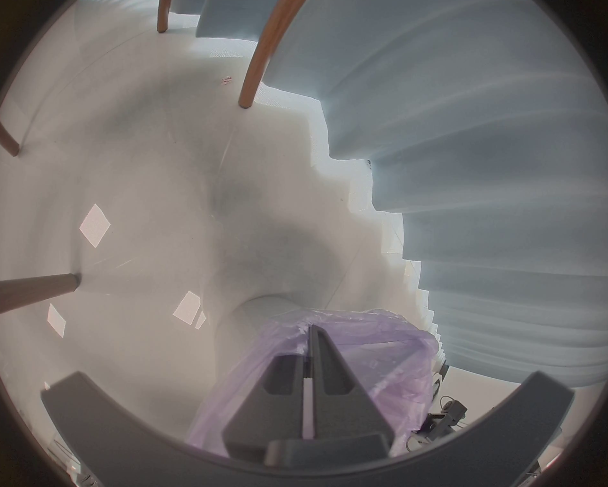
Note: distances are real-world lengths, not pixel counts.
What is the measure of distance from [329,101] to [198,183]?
0.299m

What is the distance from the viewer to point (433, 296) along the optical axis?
594 millimetres

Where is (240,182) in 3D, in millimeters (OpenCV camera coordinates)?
(-108, -103, 263)

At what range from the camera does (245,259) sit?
270 mm

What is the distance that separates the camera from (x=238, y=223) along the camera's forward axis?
264 millimetres

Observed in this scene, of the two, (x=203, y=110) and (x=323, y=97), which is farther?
(x=323, y=97)

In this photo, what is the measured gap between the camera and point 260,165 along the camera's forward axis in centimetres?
28.1

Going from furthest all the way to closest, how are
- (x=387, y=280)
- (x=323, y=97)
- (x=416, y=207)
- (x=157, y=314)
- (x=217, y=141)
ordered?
(x=387, y=280) > (x=416, y=207) > (x=323, y=97) > (x=217, y=141) > (x=157, y=314)

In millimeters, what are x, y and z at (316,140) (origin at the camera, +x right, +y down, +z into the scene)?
(28, -238, 346)

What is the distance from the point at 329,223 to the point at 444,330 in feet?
3.245

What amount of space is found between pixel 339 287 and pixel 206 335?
303 mm

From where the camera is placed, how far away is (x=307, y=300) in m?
0.346

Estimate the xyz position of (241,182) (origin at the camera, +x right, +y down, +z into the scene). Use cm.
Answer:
(-10.7, -10.4, 26.3)

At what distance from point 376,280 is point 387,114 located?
43.7cm

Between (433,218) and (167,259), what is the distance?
57.0 centimetres

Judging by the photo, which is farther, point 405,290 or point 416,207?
point 405,290

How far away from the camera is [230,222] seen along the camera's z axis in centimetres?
25.6

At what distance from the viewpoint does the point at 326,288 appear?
374 mm

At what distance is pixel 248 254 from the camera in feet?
0.897

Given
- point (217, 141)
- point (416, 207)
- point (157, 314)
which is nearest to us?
point (157, 314)

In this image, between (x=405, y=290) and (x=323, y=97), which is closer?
(x=323, y=97)

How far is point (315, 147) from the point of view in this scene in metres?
0.346

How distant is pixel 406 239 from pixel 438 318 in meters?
0.596
